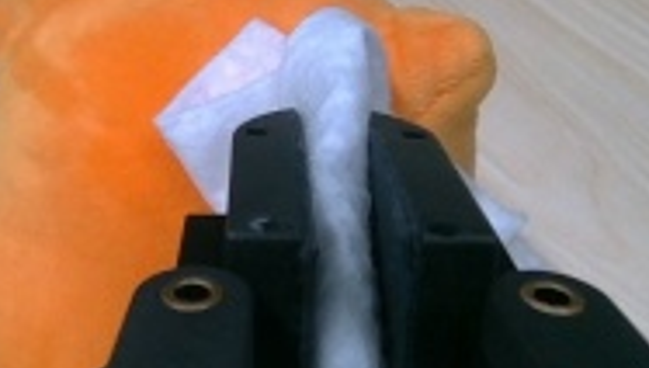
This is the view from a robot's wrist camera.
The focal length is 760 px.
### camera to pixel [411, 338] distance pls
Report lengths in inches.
about 3.0 inches

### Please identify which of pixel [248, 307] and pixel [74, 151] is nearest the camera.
pixel [248, 307]

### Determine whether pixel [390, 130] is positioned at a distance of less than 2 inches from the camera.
no

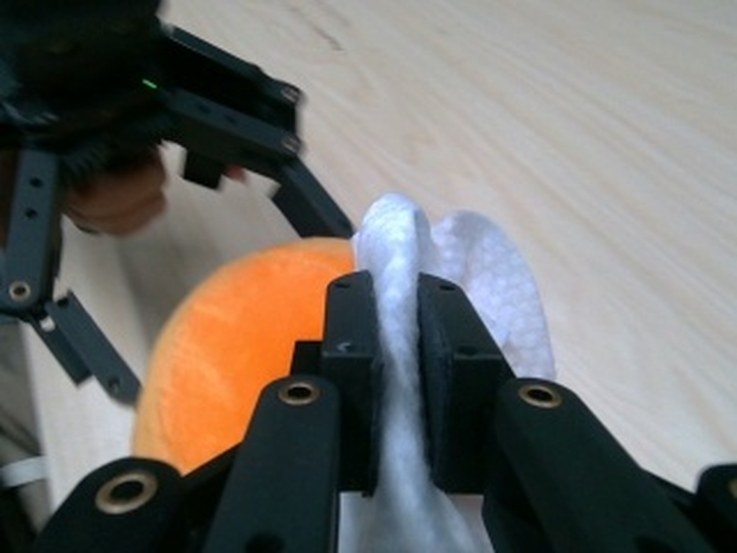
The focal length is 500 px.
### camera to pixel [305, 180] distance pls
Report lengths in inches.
about 7.1 inches

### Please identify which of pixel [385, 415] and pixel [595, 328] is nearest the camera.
pixel [385, 415]

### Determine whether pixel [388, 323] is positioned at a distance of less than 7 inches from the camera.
yes

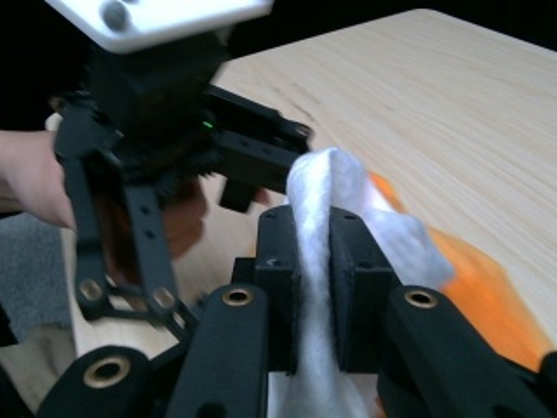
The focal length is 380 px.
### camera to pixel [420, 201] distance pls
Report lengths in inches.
about 12.1 inches

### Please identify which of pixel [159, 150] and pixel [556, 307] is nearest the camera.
pixel [159, 150]

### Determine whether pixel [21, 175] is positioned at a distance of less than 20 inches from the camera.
yes

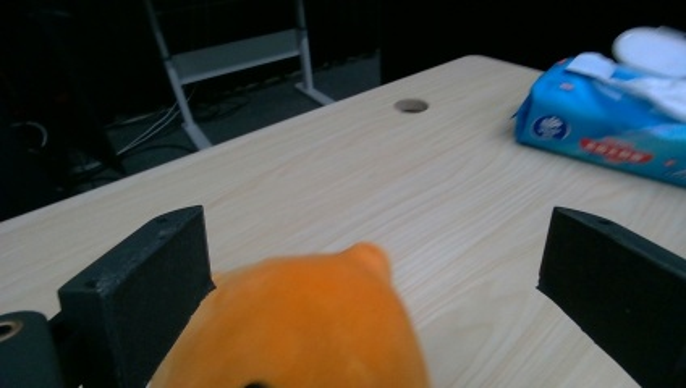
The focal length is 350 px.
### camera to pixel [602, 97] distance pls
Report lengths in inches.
about 13.8 inches

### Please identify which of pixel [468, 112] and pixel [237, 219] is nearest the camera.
pixel [237, 219]

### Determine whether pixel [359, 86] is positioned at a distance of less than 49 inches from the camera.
no

